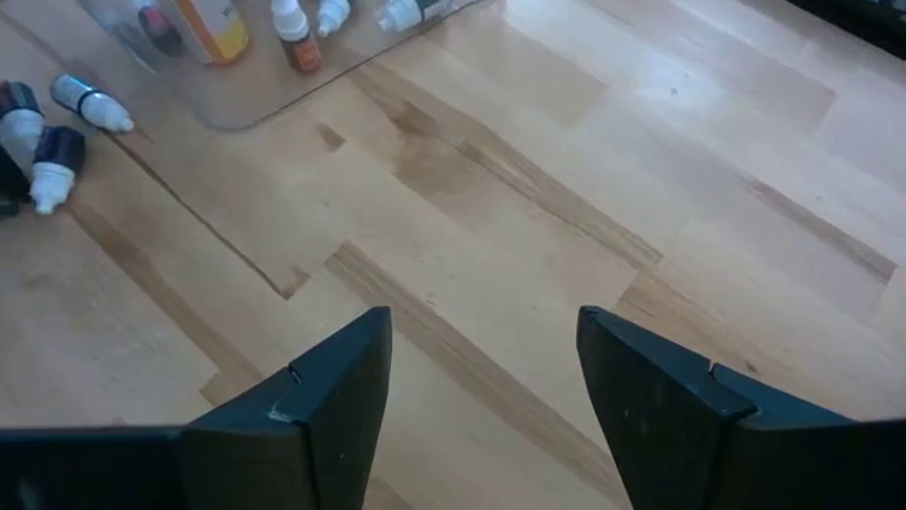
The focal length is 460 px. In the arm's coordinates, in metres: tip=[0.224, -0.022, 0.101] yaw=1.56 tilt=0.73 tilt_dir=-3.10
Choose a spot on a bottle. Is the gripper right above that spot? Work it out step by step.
Bottle: at (79, 98)
Going straight down, the gripper lands at: (485, 383)
Error right in the image ≈ -0.223 m
Error up in the image ≈ 0.149 m
Image right, in the arm's axes = (cos(yaw), sin(yaw)) = (cos(1.56), sin(1.56)) = (0.011, 1.000)
Image up, in the arm's axes = (-sin(yaw), cos(yaw)) = (-1.000, 0.011)
Move = error right × image right + error up × image up = -0.223 × (0.011, 1.000) + 0.149 × (-1.000, 0.011) = (-0.151, -0.221) m
Target = tip + move = (0.224, -0.022) + (-0.151, -0.221) = (0.073, -0.243) m
Length of the move = √((-0.151)² + (-0.221)²) = 0.268 m
Lined up (within 0.02 m)? 0.268 ≥ 0.02, so no
